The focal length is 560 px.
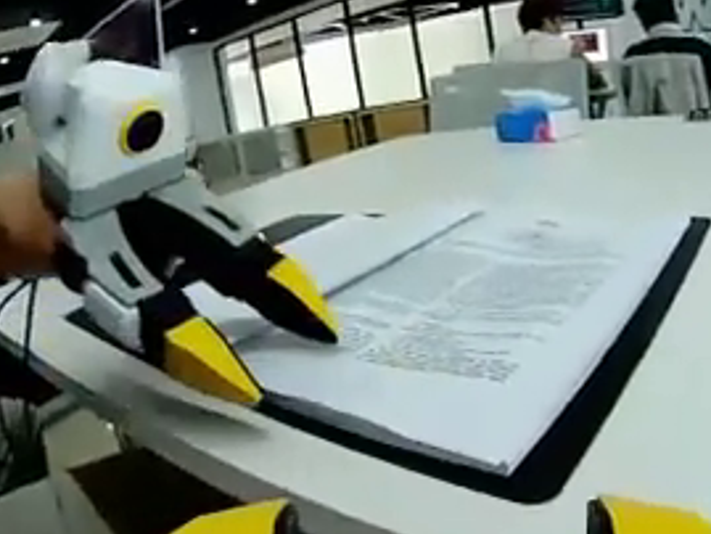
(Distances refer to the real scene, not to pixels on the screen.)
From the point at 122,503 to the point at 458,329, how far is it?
359mm

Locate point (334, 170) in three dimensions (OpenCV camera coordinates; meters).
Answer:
(-0.043, -0.188, 1.076)

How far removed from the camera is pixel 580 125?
96.8 centimetres

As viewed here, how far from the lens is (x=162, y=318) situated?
0.764 ft

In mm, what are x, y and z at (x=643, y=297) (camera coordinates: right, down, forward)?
(153, 16, 268)

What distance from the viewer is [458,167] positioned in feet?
2.68

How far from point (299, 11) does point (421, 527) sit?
6059 mm

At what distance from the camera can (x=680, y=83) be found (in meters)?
1.90

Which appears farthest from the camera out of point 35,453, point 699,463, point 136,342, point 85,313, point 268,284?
point 35,453

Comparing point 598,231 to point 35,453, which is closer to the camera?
point 598,231

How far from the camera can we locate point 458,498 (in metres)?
0.17

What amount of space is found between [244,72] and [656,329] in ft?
19.89

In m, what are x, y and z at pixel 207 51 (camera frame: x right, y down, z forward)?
(-1.691, -2.343, 5.680)

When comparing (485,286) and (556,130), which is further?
(556,130)

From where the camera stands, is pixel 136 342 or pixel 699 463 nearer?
pixel 699 463

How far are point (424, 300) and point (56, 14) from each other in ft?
19.74

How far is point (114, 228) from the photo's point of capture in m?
0.26

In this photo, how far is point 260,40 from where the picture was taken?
5.62 metres

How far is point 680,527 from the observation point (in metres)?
0.08

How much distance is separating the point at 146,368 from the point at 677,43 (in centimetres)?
243.9

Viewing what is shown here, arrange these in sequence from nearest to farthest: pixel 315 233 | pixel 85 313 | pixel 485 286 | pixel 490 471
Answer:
pixel 490 471, pixel 485 286, pixel 85 313, pixel 315 233

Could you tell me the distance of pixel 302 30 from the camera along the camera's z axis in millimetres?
5547

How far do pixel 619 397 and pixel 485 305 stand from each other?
109mm
